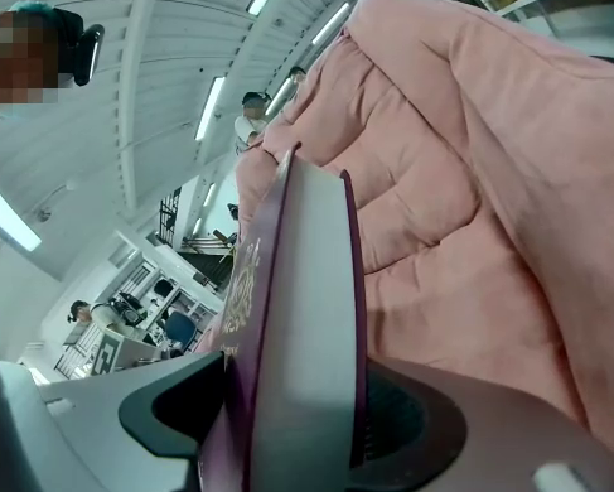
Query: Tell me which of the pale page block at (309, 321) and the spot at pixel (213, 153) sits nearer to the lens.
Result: pale page block at (309, 321)
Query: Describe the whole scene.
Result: A gripper holds a thick, dark purple hardcover in front of a large, pink, padded piece of fabric that looks like a cushioned seat. Behind it is a white indoor space with strip lights on a ribbed ceiling. A few people wearing caps or headgear are in the background, along with some desks or equipment.
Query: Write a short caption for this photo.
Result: Gripper holding a purple book by pink cushions
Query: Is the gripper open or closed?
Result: It is partly open, with its jaws closed around an object.
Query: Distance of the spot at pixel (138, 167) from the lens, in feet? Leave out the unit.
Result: 7.9
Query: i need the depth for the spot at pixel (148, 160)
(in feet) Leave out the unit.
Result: 8.4
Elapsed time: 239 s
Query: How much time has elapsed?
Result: The elapsed time is 239 seconds.
